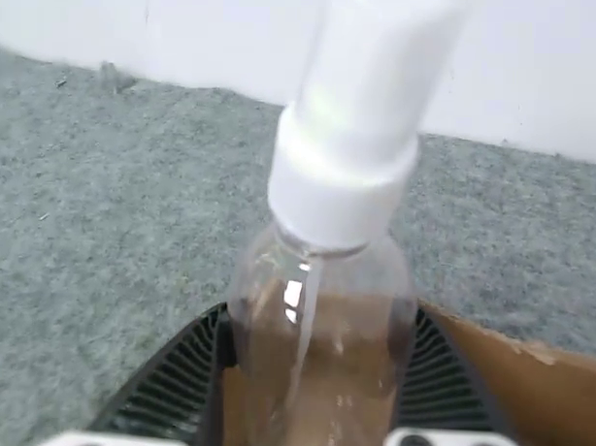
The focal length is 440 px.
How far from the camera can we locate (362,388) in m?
0.106

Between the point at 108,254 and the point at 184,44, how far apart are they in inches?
6.66

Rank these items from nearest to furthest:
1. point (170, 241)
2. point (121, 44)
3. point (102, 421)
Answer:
point (102, 421), point (170, 241), point (121, 44)

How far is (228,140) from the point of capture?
0.957 feet

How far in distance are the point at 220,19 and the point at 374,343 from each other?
25.9 cm

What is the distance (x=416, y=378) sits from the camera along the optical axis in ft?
0.317

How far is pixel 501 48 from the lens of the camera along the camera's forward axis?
0.245 m

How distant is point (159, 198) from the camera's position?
10.20 inches

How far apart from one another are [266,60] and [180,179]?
10.2cm

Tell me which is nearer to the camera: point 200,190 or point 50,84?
point 200,190

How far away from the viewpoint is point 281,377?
0.356 feet

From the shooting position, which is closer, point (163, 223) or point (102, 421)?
point (102, 421)

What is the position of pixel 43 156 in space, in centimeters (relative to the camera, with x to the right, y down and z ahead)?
(-17.2, -4.5, 29.8)

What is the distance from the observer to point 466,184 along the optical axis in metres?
0.263

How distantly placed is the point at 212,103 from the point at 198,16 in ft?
0.186

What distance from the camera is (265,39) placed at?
0.287 metres

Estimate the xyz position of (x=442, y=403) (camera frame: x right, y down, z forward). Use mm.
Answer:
(29, 36, 88)

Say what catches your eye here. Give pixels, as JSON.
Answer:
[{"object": "bottle", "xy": [320, 268]}]
